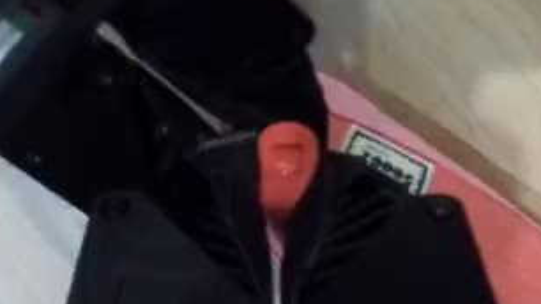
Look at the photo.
Query: The spot at x=389, y=62 and the spot at x=207, y=99: which one is nearer to the camera?
Result: the spot at x=207, y=99
Query: Please compare the spot at x=23, y=89 and the spot at x=379, y=135 and say which is nearer to the camera.
Result: the spot at x=23, y=89
Query: Distance from camera: which is greater, the spot at x=448, y=221 or the spot at x=416, y=11?
Result: the spot at x=416, y=11
Query: If I'm looking through this camera, how far away is the spot at x=290, y=209?
Result: about 7.2 inches
